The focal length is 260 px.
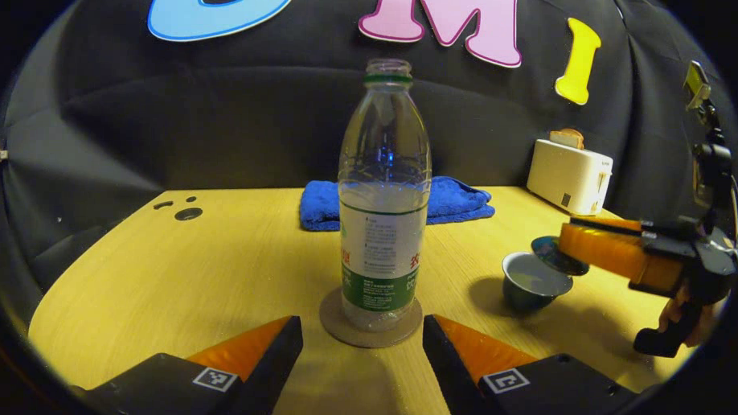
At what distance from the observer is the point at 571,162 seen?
0.46m

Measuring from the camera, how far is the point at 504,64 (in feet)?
1.34

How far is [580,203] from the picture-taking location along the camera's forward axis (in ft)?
1.50

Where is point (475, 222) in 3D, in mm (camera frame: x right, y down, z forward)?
(185, 30, 427)

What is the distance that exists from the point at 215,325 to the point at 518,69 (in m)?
0.70

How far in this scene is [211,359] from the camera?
0.270ft

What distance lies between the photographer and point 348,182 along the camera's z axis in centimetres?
15.2

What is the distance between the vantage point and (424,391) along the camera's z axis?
0.14 metres

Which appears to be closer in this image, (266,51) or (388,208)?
(388,208)

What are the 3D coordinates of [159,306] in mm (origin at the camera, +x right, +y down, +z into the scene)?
(-209, 115, 178)

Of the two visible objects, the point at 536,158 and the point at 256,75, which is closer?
the point at 256,75

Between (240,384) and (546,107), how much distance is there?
2.477ft

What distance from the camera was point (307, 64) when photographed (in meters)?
0.36

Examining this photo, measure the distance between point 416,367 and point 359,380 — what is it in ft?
0.15

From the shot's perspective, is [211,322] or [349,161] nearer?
[349,161]

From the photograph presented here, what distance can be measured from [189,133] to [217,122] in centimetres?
6.8

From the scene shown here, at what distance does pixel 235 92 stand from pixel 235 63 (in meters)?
0.06

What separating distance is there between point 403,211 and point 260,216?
310 mm

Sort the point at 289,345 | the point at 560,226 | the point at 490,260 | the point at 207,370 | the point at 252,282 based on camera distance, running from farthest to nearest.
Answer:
the point at 560,226 → the point at 490,260 → the point at 252,282 → the point at 289,345 → the point at 207,370

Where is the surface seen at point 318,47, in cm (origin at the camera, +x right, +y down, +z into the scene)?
(-8.0, -29.3, 34.3)

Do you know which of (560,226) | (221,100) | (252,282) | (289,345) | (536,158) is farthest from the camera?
(536,158)

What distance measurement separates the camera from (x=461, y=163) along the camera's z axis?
556 mm

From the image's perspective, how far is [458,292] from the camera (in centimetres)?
25.2
